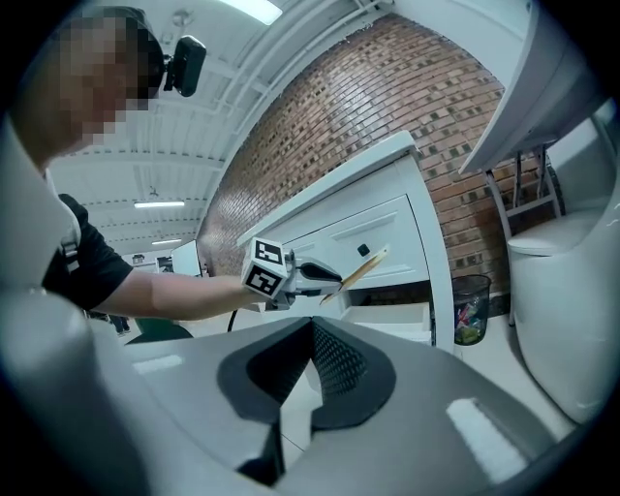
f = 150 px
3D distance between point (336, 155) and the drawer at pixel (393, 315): 98.1 cm.
